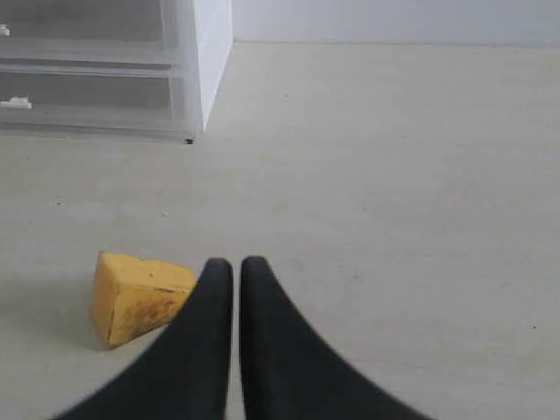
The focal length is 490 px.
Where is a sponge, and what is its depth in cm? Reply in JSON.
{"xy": [137, 296], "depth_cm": 28.5}
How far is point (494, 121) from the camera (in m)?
0.49
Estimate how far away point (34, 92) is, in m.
0.47
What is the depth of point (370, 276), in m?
0.34
